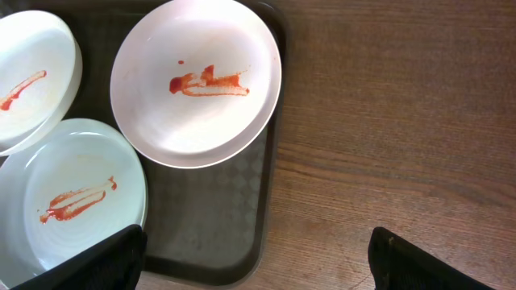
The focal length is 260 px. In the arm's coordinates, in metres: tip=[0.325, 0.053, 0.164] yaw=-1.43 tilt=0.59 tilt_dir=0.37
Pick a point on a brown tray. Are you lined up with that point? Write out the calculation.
Brown tray: pixel (210, 234)
Spot straight below the gripper: (281, 202)
Gap right in the image ≈ -0.072 m
Gap up in the image ≈ -0.033 m
Image right, in the arm's axes = (cos(yaw), sin(yaw)) = (cos(-1.43), sin(-1.43)) = (0.140, -0.990)
Image up, in the arm's axes = (-sin(yaw), cos(yaw)) = (0.990, 0.140)
Move = gap right × image right + gap up × image up = -0.072 × (0.140, -0.990) + (-0.033) × (0.990, 0.140) = (-0.043, 0.067) m
New position = tip + move = (0.325, 0.053) + (-0.043, 0.067) = (0.282, 0.120) m
Length of the move = √((-0.043)² + 0.067²) = 0.080 m
Lined up (within 0.02 m)? 0.080 ≥ 0.02, so no
